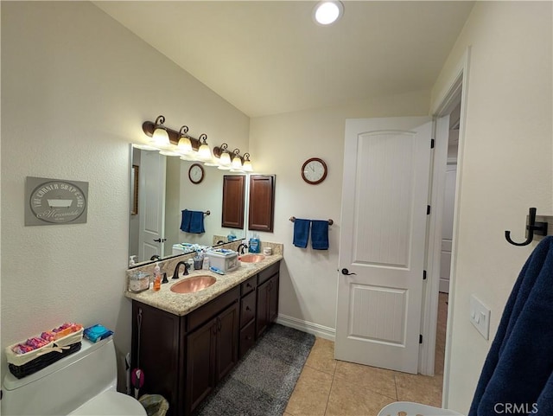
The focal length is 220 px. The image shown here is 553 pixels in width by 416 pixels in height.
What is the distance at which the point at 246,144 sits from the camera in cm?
288

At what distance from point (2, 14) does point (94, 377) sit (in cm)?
186

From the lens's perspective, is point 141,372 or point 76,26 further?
point 141,372

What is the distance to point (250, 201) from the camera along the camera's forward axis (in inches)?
112

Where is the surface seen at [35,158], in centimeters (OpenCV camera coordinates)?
(-122, -25, 111)

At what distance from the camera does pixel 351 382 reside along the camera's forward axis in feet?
6.19

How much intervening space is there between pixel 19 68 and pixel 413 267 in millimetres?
2854

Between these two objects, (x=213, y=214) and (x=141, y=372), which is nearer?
(x=141, y=372)

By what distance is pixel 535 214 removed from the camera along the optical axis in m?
0.64

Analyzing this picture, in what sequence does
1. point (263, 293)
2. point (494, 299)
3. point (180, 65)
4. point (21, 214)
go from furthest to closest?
point (263, 293) > point (180, 65) > point (21, 214) > point (494, 299)

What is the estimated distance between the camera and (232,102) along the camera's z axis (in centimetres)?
250

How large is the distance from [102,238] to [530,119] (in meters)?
2.10

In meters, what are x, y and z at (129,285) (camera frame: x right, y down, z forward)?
(-1.03, 0.54, 1.53)

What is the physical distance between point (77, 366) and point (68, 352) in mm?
95

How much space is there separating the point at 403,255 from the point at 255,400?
169cm

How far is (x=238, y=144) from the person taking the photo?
8.89 ft

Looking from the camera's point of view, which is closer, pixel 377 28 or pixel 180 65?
pixel 377 28

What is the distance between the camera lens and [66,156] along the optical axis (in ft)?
4.00

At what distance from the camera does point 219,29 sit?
1423mm

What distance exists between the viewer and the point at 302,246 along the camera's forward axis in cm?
249

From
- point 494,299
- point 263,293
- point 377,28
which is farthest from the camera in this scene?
point 263,293

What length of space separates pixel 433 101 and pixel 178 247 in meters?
2.64

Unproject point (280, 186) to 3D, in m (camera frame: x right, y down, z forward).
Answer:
(0.05, -0.27, 2.72)
